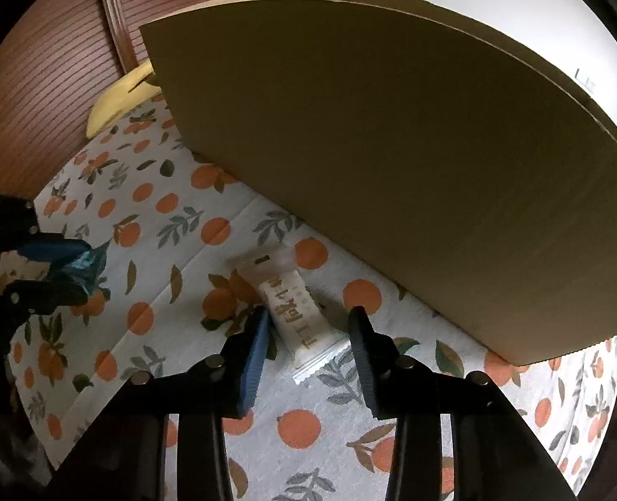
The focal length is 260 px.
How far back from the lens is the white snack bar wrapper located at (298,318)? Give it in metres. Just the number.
0.111

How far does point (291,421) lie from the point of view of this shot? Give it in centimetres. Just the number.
10.3

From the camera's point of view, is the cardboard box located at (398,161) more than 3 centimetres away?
yes

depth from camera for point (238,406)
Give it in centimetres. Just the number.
6.1

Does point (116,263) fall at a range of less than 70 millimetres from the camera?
no

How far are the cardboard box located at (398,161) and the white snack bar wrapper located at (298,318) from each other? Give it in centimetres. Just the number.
7.7

